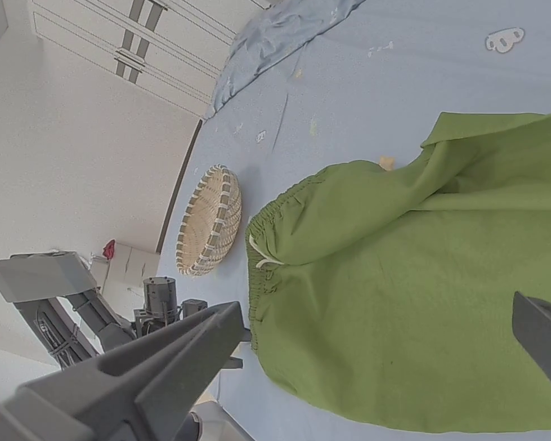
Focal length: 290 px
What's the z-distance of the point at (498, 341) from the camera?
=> about 0.183 meters
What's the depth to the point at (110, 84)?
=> about 2.410 meters
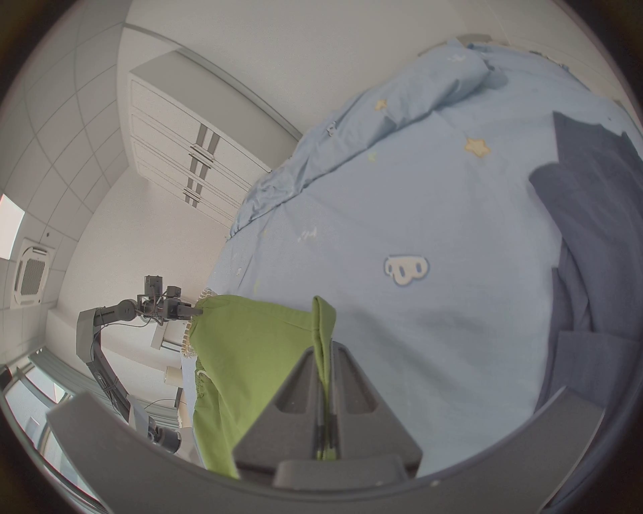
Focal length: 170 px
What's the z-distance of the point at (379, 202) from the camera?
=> about 0.254 meters
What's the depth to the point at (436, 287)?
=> about 0.144 meters
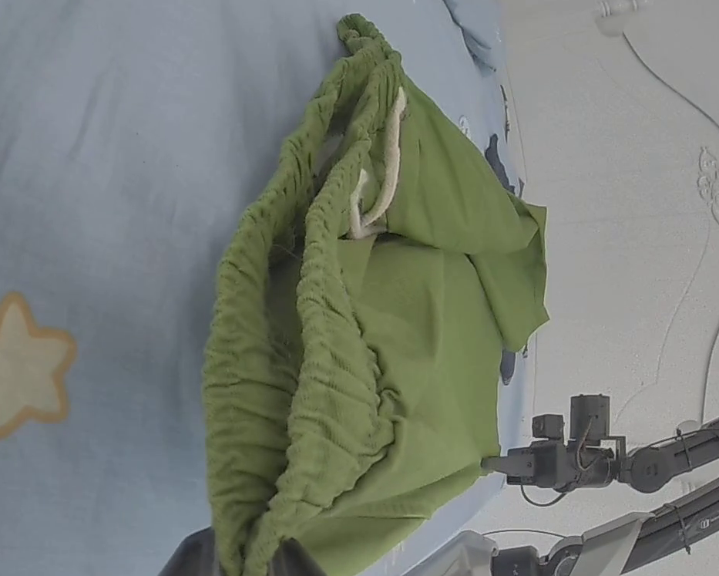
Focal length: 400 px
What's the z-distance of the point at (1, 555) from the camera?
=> about 0.063 meters
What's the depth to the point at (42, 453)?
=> about 0.081 meters
